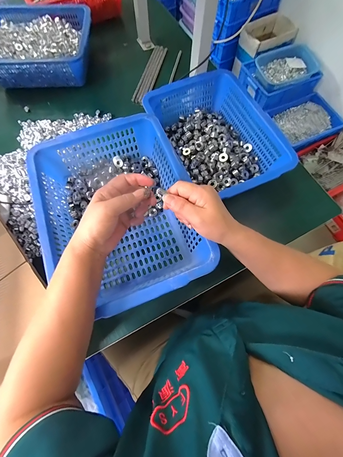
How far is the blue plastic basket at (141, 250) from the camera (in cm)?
42.1
